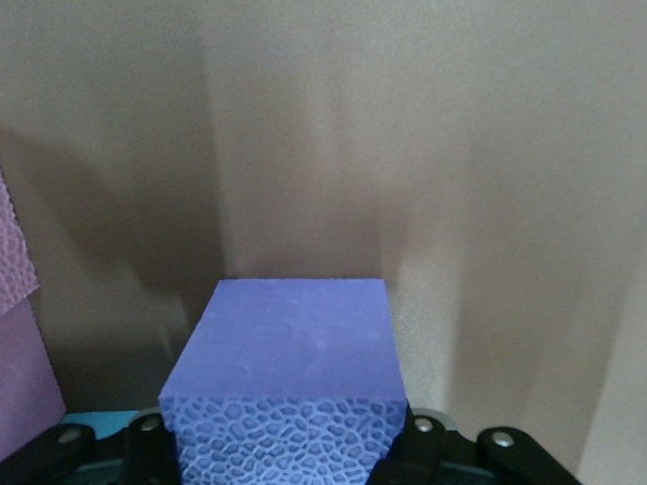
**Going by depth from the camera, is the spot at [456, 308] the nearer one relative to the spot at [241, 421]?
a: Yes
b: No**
b: No

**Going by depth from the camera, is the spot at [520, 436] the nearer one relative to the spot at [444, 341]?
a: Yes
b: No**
a: Yes

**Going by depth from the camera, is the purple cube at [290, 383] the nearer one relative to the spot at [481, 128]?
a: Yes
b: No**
a: Yes

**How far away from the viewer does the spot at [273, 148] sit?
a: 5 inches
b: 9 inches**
a: 5 inches

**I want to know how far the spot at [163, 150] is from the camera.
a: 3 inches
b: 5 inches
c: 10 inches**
b: 5 inches

